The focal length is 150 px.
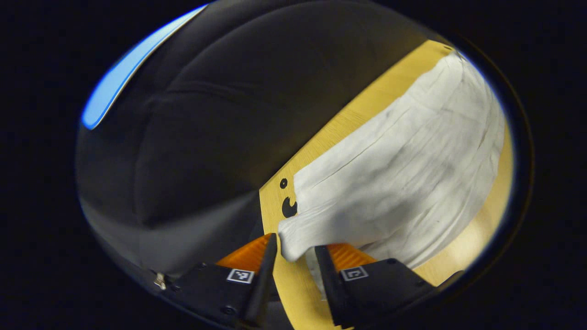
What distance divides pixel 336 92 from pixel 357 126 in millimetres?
75

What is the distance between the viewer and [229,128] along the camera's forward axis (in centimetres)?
18.7

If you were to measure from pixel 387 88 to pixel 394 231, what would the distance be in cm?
28.3

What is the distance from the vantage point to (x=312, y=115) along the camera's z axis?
0.766ft

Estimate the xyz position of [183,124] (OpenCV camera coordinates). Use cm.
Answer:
(-14.5, -6.5, 14.6)

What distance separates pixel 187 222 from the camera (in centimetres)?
25.8

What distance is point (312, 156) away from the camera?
268 millimetres

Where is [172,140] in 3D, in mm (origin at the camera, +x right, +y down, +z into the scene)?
(-169, -43, 151)

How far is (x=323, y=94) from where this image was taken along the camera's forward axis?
206 millimetres

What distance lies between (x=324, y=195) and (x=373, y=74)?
27.9 centimetres

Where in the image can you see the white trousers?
(403, 174)

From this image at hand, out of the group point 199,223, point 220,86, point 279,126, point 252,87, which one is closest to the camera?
point 220,86

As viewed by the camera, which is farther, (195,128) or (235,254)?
(195,128)

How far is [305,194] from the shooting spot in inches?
9.18

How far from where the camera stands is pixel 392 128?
16.8cm

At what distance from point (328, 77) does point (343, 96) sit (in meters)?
0.056

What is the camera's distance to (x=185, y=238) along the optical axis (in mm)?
253

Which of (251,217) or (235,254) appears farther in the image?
(251,217)
